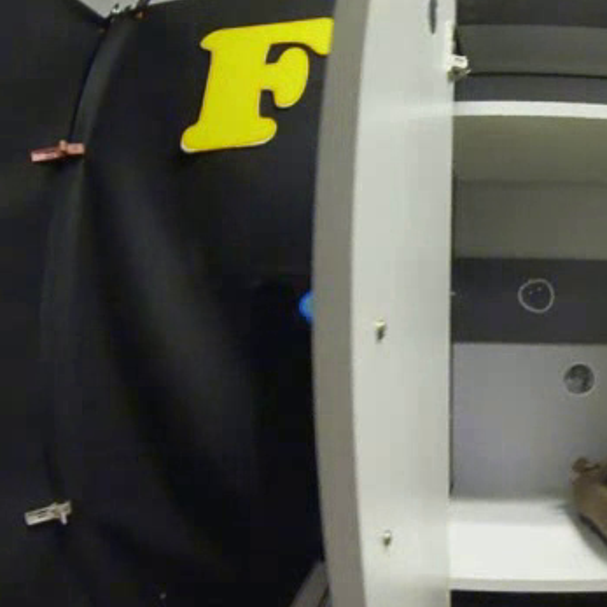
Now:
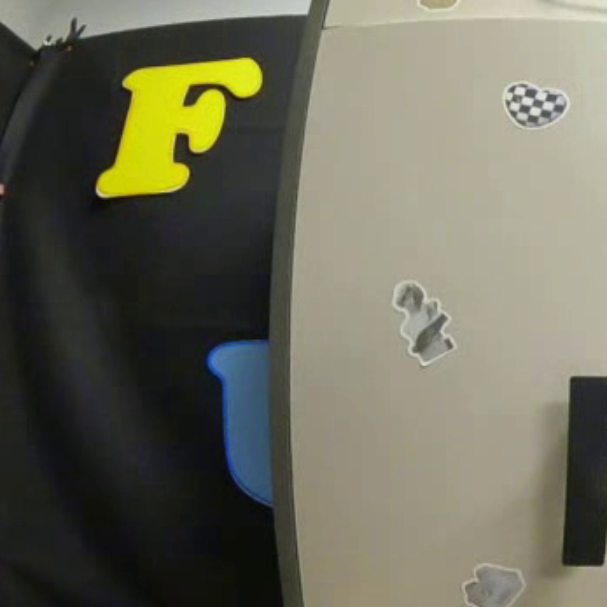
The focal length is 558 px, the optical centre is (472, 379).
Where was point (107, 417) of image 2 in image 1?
[195, 367]
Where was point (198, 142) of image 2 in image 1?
[283, 97]
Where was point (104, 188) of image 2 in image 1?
[189, 143]
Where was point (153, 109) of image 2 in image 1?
[234, 67]
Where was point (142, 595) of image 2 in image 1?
[224, 544]
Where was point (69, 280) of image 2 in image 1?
[154, 236]
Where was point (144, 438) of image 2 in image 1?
[232, 387]
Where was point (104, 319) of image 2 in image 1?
[191, 272]
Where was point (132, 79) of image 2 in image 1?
[210, 40]
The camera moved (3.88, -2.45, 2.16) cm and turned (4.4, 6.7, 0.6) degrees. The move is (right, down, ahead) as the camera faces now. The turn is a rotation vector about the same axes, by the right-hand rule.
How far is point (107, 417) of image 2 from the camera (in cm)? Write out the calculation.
Match in image 1: (195, 367)
Lens distortion: too large to triangulate
Depth by eye ≈ 80.6 cm
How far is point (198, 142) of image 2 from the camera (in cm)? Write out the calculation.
Match in image 1: (283, 97)
Lens distortion: too large to triangulate
Depth by eye ≈ 81.6 cm
